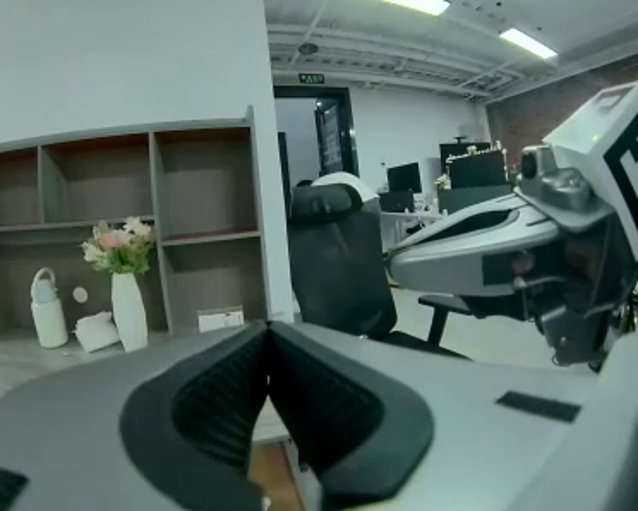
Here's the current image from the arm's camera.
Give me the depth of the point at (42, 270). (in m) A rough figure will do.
0.4

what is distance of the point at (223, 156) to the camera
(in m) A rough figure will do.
0.6

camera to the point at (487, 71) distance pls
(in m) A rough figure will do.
2.9

